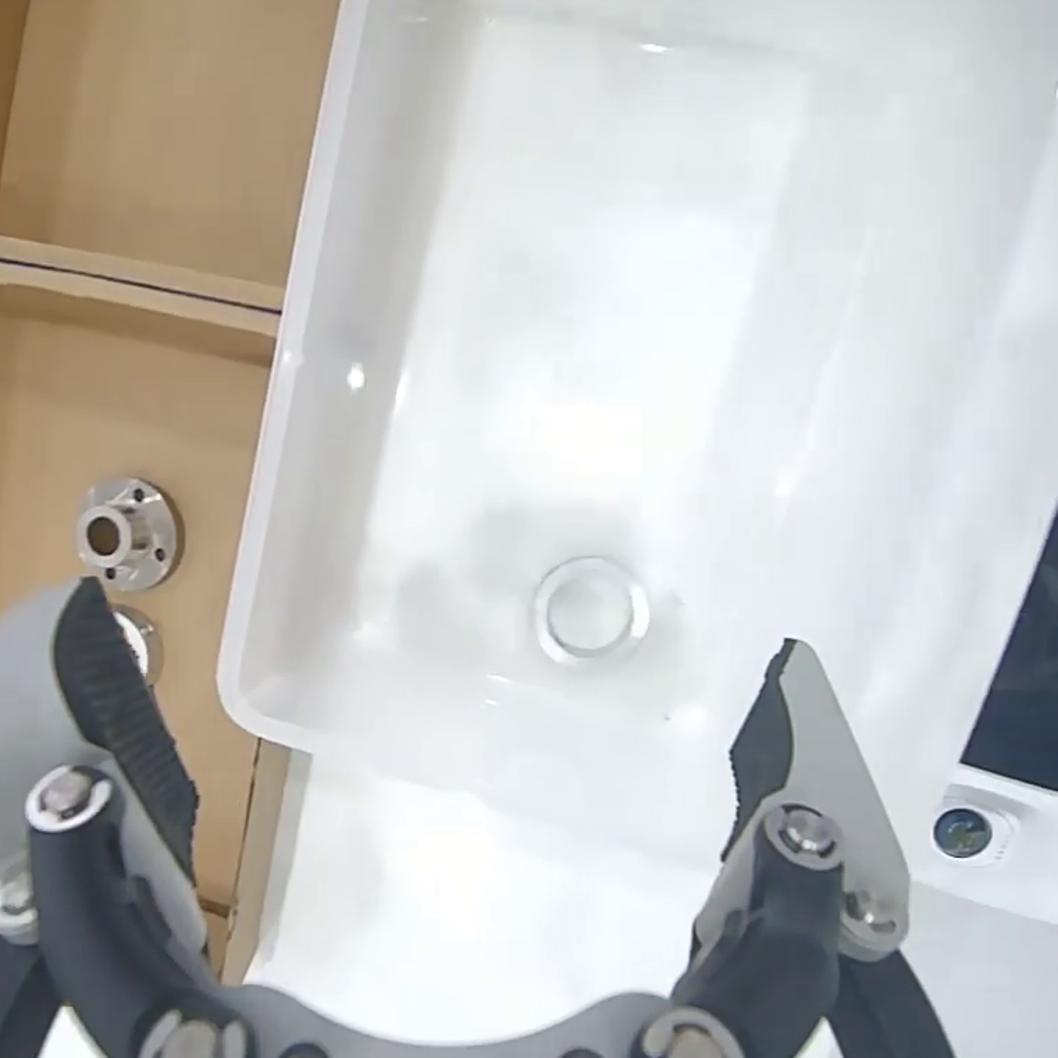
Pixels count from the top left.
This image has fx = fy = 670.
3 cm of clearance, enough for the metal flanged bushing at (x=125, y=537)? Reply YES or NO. NO
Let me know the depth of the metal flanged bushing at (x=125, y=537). approx. 304 mm
